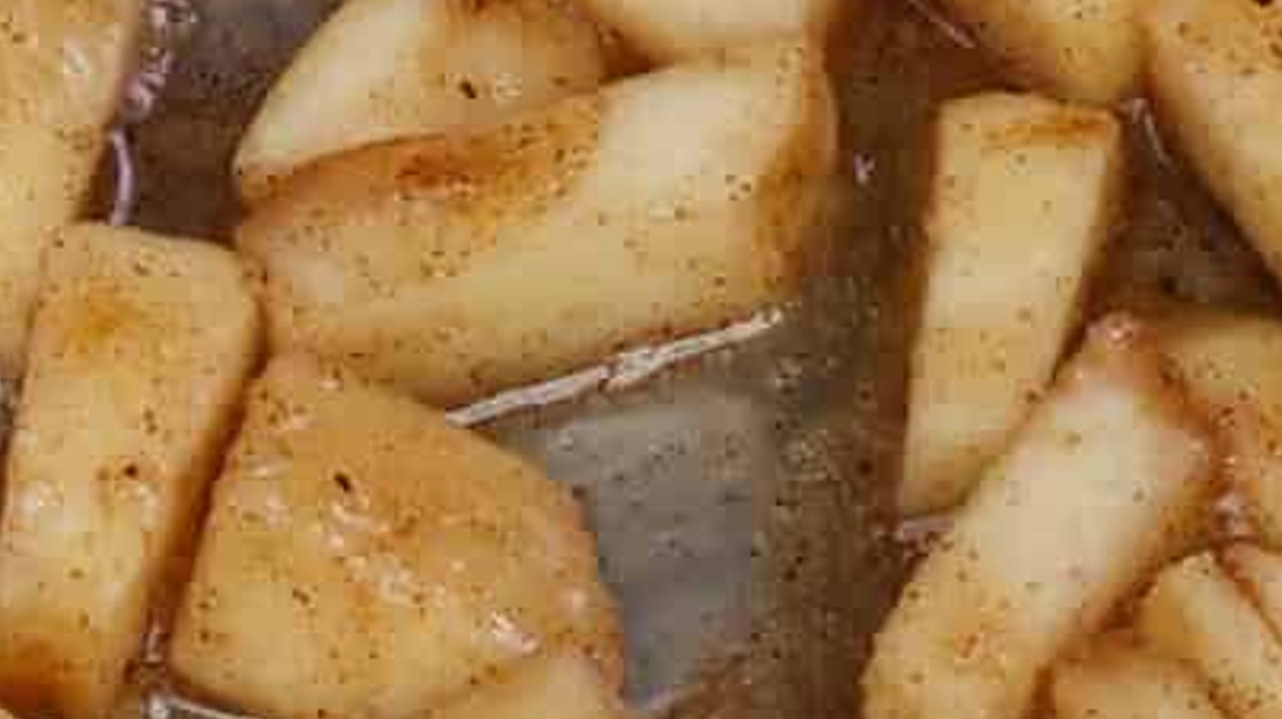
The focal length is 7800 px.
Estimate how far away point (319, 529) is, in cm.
50.1
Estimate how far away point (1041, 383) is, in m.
0.513
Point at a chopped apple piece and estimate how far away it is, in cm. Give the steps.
Position in the image: (555, 224)
Edge pixels: (265, 294), (838, 157)
Apparent size = sqrt((838 - 265)**2 + (294 - 157)**2) = 589 px
Actual size ~ 3.9 cm
Depth = focal length * actual size / apparent size = 7800 * 3.9 / 589 = 51.6 cm
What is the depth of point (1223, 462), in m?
0.507
